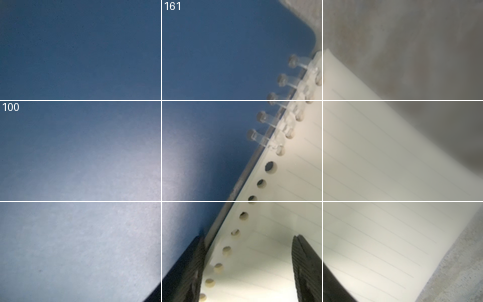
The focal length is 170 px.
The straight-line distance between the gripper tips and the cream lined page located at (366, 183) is 9cm.
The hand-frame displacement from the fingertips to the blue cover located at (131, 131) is 6cm to the left, 6cm up and 1cm forward.
